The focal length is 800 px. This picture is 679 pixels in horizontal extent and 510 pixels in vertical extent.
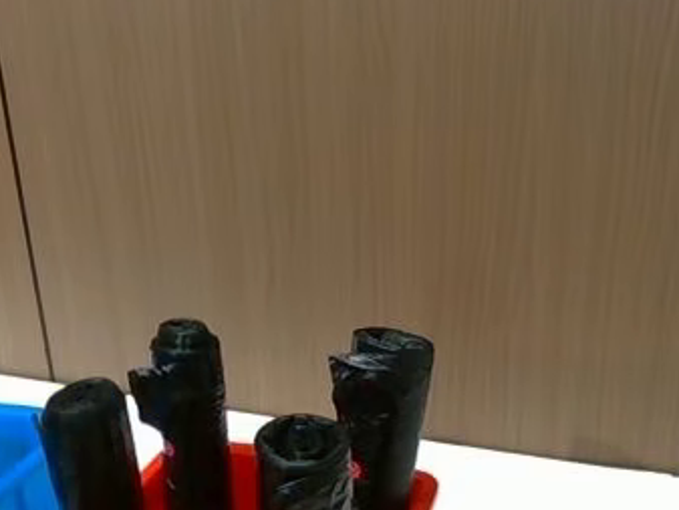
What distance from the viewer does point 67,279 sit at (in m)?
0.726

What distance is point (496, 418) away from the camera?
2.054 ft

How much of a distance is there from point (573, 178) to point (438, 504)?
0.827 feet

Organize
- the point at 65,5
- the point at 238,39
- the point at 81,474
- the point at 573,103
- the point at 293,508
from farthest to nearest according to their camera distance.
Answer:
the point at 65,5, the point at 238,39, the point at 573,103, the point at 81,474, the point at 293,508

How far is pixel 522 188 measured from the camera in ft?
1.858

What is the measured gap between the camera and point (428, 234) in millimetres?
601

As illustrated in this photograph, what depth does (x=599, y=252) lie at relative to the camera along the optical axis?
22.07 inches

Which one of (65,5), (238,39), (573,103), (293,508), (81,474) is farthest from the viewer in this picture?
(65,5)

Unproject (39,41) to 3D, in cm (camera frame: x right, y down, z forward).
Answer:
(-24.4, -17.3, 66.7)

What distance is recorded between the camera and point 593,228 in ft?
1.828

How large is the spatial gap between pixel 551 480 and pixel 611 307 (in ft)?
0.459

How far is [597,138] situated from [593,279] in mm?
101

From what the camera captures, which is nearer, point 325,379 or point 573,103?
point 573,103

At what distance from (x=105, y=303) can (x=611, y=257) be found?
436mm

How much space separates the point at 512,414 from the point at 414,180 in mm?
201

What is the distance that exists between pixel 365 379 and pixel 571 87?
25.7cm

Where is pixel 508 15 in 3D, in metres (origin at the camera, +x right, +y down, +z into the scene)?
(0.113, -0.159, 0.538)

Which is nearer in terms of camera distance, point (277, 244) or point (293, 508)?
point (293, 508)

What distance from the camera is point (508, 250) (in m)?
0.583

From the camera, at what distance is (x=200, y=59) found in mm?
623

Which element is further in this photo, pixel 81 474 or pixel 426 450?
pixel 426 450

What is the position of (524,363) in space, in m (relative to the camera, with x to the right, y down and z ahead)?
(0.143, 0.084, 0.603)

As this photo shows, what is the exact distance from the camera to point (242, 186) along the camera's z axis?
25.25 inches
